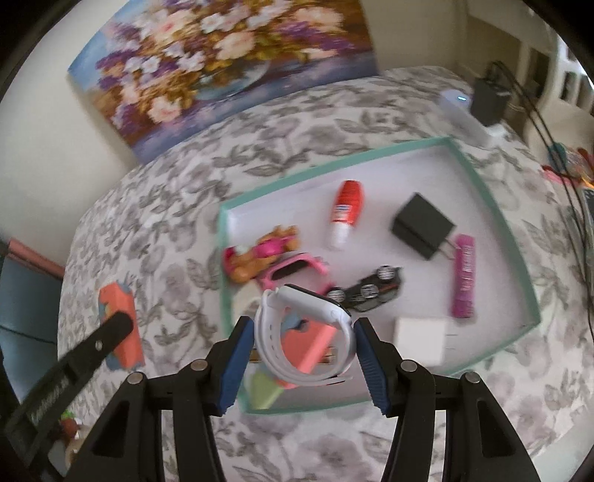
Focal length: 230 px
depth of the surface at (183, 175) (cm) = 35.8
d(the surface at (238, 263), the surface at (387, 386)) (cm) = 17.5
the surface at (403, 146) compared to the surface at (207, 388), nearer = surface at (207, 388)
lens-to-surface at (391, 437) distance (cm) = 14.9
the surface at (250, 220) camera range (cm) = 27.0
